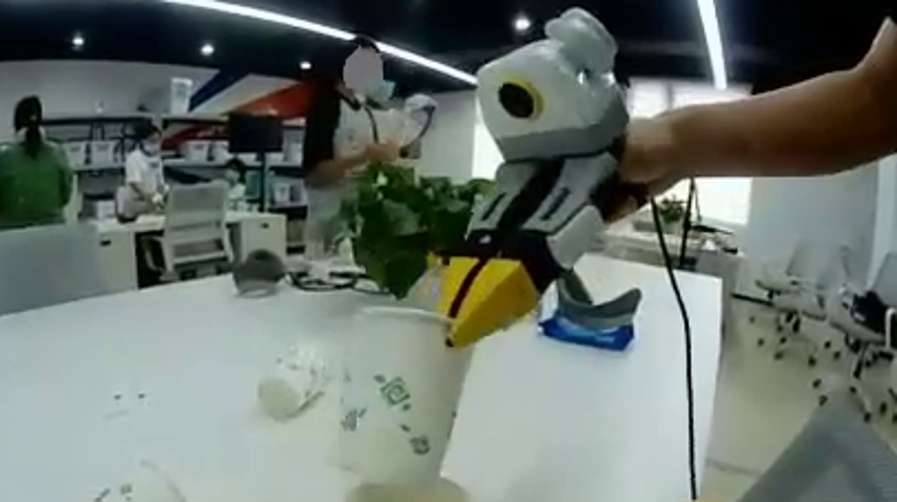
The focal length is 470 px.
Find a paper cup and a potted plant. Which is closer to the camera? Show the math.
Paper cup: pixel (404, 379), depth ≈ 21.5 cm
Potted plant: pixel (404, 217), depth ≈ 81.9 cm
Depths: 21.5 < 81.9
Answer: paper cup
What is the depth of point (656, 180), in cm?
27.6
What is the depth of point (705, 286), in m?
1.440
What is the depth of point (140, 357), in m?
0.645
